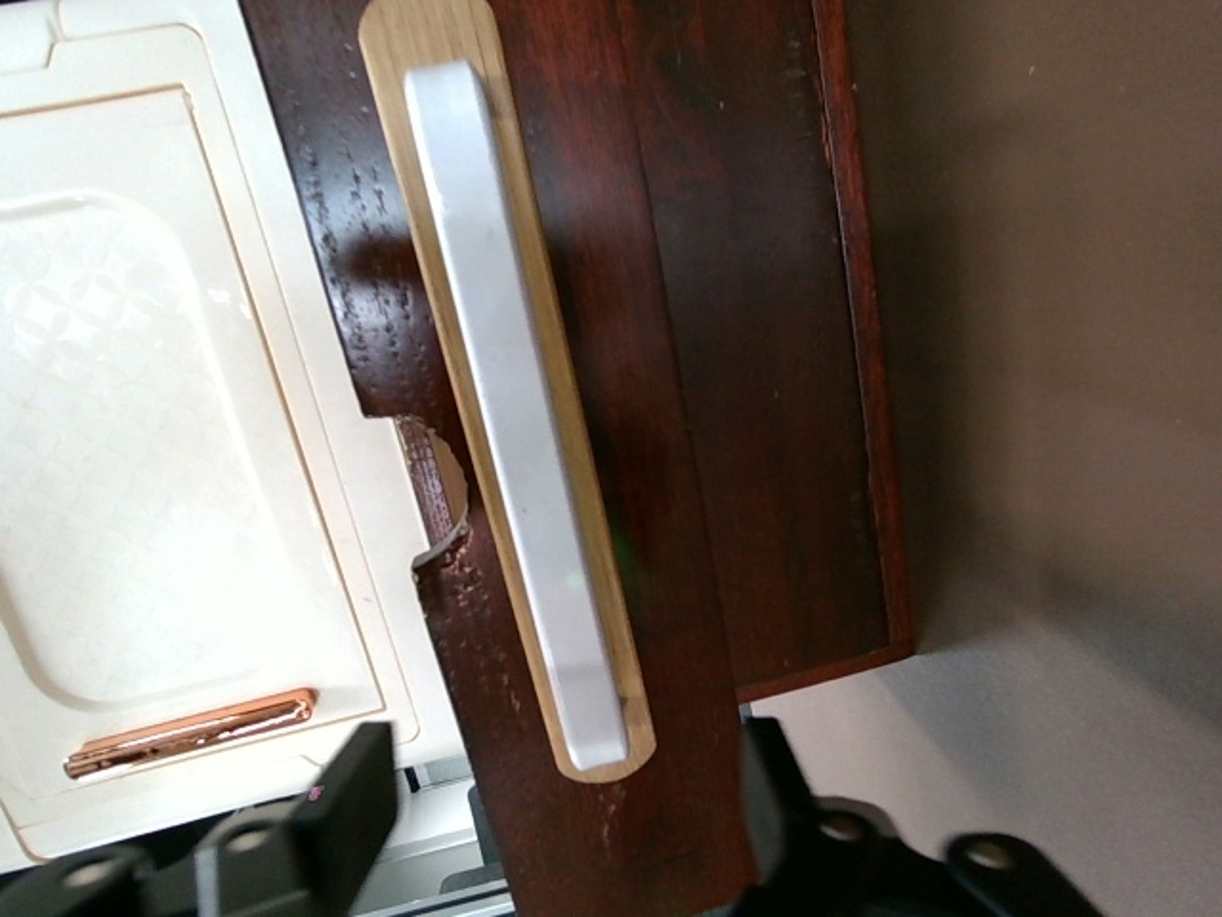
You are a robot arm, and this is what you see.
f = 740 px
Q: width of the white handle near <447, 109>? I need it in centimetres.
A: ~1.5cm
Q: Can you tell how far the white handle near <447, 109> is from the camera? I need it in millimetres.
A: ~139mm
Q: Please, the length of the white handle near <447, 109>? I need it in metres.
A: ~0.161m
